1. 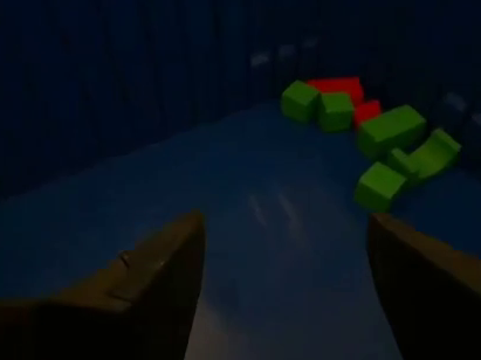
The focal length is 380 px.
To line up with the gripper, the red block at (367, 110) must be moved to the left in this image.
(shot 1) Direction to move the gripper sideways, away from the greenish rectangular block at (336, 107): left.
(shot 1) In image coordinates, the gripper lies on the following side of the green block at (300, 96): left.
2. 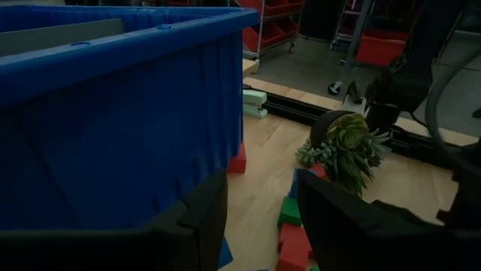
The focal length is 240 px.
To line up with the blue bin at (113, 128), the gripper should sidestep left.
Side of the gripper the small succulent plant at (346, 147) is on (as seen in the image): right
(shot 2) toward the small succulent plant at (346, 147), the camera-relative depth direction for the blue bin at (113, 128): farther
